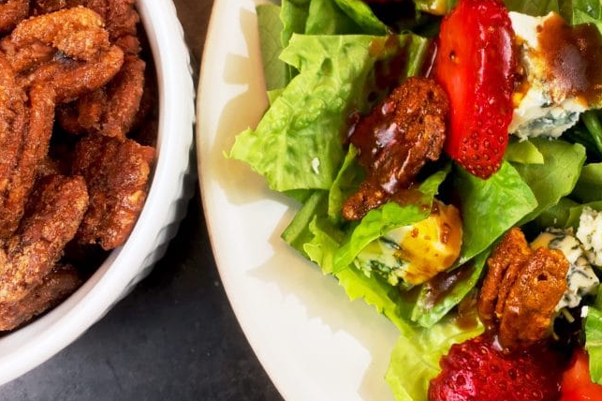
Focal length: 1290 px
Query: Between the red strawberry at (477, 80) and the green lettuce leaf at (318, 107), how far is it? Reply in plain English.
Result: The segment joining the green lettuce leaf at (318, 107) and the red strawberry at (477, 80) has a length of 3.5 cm.
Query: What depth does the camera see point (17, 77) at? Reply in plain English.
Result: The camera is separated from point (17, 77) by 25.3 cm.
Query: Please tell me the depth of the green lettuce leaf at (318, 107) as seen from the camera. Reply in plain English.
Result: The green lettuce leaf at (318, 107) has a depth from the camera of 26.9 cm.
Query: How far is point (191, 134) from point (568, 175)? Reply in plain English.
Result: Measured point to point, point (191, 134) and point (568, 175) are 8.0 cm apart.
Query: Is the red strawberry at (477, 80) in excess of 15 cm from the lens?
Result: Yes
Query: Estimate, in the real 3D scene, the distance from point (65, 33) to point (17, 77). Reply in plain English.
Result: Point (65, 33) and point (17, 77) are 1.3 cm apart.
